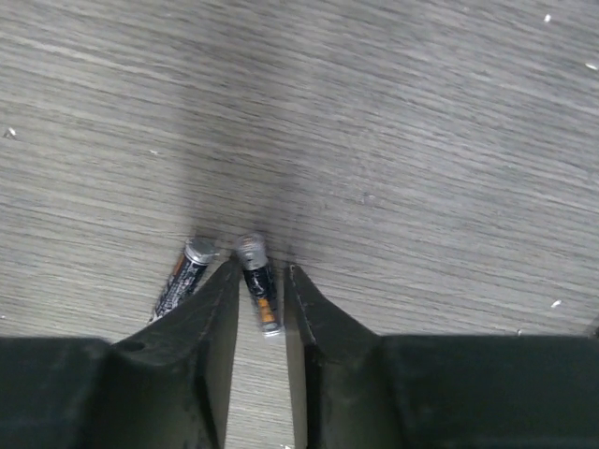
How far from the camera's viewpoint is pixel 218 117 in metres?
0.124

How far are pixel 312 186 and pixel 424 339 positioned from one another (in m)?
0.105

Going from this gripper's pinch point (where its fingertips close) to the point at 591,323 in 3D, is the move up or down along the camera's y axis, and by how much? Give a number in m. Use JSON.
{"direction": "down", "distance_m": 0.024}

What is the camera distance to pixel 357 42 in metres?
0.118

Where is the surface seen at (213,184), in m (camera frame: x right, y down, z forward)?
(-0.029, -0.013, 0.134)

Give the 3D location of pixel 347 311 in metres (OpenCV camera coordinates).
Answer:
(0.019, 0.035, 0.163)

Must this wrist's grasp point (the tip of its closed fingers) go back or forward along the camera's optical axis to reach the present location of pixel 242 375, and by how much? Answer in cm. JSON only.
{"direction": "forward", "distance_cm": 2.6}

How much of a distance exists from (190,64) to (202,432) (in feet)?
0.321

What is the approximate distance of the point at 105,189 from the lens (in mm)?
131

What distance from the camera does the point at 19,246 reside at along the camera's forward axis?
13.8cm

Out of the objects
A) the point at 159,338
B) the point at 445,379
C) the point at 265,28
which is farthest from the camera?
the point at 265,28

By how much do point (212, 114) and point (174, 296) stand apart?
65mm

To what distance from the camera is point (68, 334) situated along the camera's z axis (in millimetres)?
157

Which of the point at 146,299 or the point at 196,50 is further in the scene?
the point at 146,299

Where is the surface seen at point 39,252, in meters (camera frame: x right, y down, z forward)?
(-0.095, 0.010, 0.140)

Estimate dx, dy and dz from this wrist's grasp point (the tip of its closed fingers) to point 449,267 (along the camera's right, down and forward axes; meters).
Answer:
(0.071, -0.001, 0.009)

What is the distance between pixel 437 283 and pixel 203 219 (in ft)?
0.304

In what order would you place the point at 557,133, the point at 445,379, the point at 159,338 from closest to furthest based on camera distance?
the point at 445,379, the point at 159,338, the point at 557,133

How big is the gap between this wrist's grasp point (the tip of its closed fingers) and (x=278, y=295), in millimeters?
13

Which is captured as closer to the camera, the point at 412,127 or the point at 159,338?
the point at 159,338

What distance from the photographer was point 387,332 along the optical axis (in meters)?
0.173

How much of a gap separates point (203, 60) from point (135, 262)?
2.98 inches

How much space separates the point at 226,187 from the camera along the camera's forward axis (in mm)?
135

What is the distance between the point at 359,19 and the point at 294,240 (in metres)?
0.074

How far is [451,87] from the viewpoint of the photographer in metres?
0.127

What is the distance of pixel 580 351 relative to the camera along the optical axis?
0.037 metres
